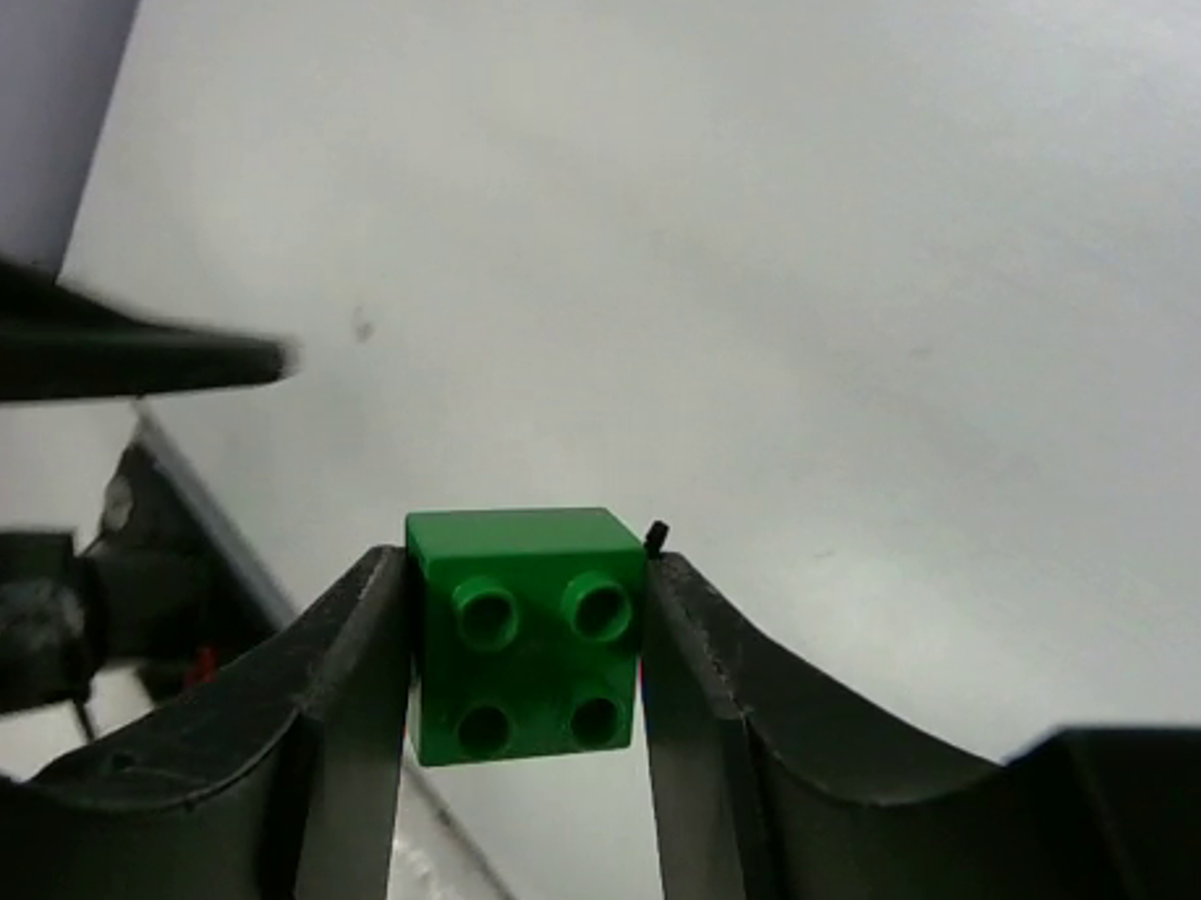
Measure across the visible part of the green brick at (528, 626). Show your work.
Actual size ≈ 3.3 cm
Opposite edges: (524, 511), (534, 754)
Size in pixels = √((534 - 524)² + (754 - 511)²) = 243 px
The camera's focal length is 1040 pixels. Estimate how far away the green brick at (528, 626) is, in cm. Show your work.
Distance = focal length · actual size / size in pixels = 1040 · 3.3 / 243 = 14.1 cm
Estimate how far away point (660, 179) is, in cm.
35.9
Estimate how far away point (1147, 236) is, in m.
0.26
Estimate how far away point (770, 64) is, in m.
0.33
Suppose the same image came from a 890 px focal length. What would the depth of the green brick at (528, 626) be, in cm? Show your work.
Distance = focal length · actual size / size in pixels = 890 · 3.3 / 243 = 12.1 cm
